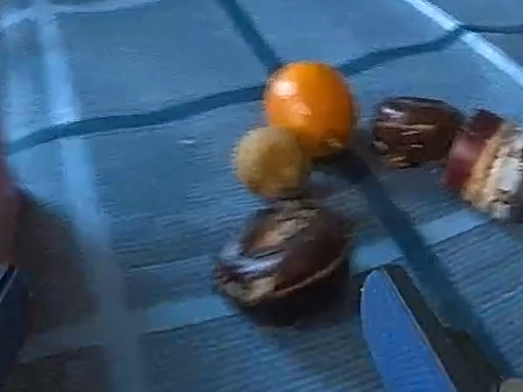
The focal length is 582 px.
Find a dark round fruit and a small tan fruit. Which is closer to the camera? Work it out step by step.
Dark round fruit: at (284, 257), depth ≈ 16.1 cm
Small tan fruit: at (270, 161), depth ≈ 20.5 cm
Comparison: 16.1 < 20.5
Answer: dark round fruit
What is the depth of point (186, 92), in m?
0.271
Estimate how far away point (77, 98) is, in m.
0.272
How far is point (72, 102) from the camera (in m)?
0.270
